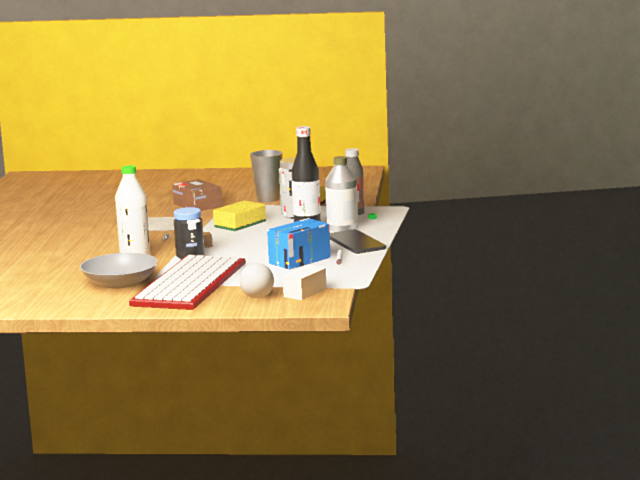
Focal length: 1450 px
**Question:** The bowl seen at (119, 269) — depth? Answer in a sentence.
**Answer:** Looking through the camera, the bowl seen at (119, 269) is about 2.94 m away.

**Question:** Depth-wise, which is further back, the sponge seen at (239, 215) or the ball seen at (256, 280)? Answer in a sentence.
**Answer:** Between the ball seen at (256, 280) and the sponge seen at (239, 215), the one that lies farther from the camera is the sponge.

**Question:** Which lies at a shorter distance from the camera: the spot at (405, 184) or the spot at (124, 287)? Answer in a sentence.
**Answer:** When the spot at (405, 184) and the spot at (124, 287) are compared by distance to the camera, the closer is the spot at (124, 287).

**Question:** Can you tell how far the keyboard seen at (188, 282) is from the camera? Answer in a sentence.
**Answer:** The range from the camera to the keyboard seen at (188, 282) is 2.82 m.

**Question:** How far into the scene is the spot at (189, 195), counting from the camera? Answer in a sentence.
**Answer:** The spot at (189, 195) sits 3.43 m from the camera.

